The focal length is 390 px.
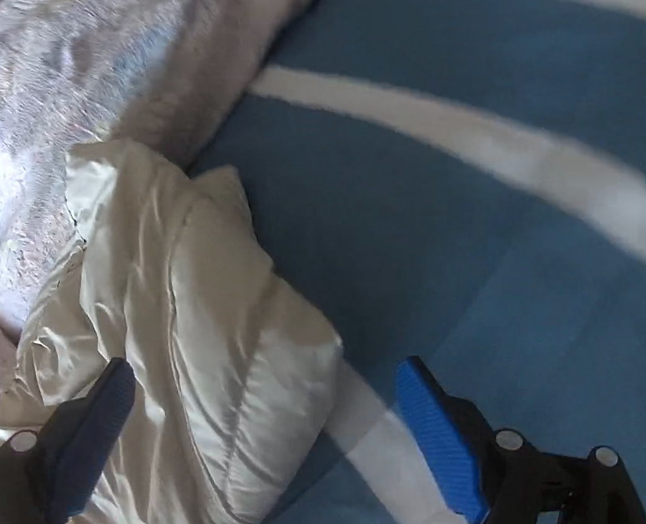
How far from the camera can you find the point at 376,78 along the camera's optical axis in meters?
0.21

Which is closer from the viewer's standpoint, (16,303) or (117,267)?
(117,267)

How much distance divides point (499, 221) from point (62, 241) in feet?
1.08

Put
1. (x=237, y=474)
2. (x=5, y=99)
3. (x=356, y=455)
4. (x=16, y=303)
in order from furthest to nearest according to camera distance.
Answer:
(x=16, y=303) > (x=5, y=99) > (x=356, y=455) > (x=237, y=474)

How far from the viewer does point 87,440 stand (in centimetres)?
6.9

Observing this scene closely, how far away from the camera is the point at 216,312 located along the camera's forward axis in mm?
133

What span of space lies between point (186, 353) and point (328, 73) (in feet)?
0.68

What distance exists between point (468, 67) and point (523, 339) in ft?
0.45

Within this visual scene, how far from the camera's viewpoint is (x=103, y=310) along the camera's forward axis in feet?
0.52

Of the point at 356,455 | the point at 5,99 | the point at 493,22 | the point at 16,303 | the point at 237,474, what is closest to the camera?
the point at 237,474

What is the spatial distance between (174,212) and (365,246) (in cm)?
9.1

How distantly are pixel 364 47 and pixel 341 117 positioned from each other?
60mm

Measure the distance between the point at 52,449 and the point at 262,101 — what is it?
0.28m

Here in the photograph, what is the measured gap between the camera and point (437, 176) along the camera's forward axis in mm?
165

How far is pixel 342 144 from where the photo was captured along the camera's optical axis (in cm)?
20.9

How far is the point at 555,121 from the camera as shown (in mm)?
135

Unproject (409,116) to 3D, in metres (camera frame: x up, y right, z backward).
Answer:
(0.075, 0.046, -0.186)

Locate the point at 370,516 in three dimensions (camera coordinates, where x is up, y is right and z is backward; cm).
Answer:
(-10.0, 2.3, -12.7)

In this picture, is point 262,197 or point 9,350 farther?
point 9,350

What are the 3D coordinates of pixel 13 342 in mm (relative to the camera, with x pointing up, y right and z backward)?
(-95, -354, -330)

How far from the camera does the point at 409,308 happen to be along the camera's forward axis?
15.3 centimetres

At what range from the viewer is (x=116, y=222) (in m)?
0.17

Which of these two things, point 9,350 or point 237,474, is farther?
point 9,350
